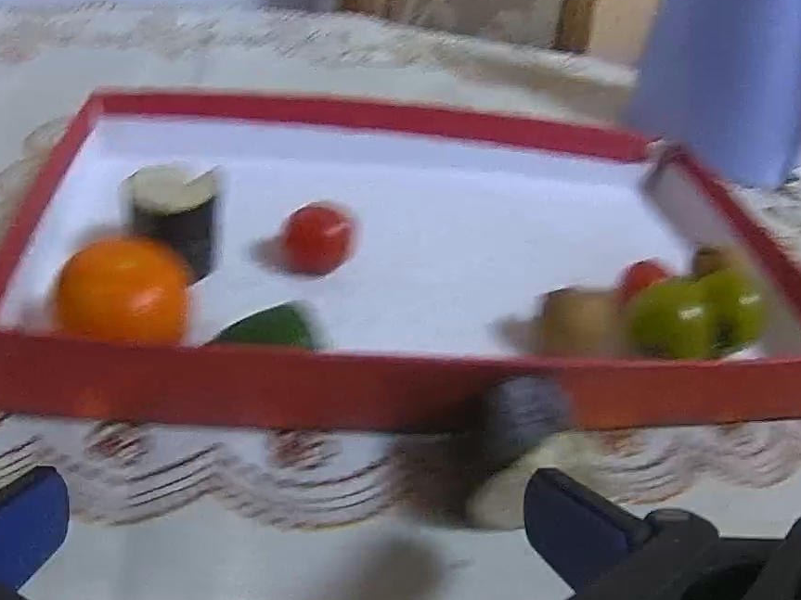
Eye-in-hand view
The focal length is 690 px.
> Measured from the camera, is the red-edged tray at (479,210) closer or farther than the orange fruit at (122,290)?
(a) farther
(b) closer
a
> In the camera view, which way is the red cherry tomato at (318,231) from the red-edged tray at (479,210): left or right?
(a) left
(b) right
a
> Which direction must the orange fruit at (122,290) be moved, horizontally, to be centred in the photograph?
(a) right
(b) left
a
> I'm curious, is the red cherry tomato at (318,231) narrower than 0.04 m?
(a) Yes
(b) No
a
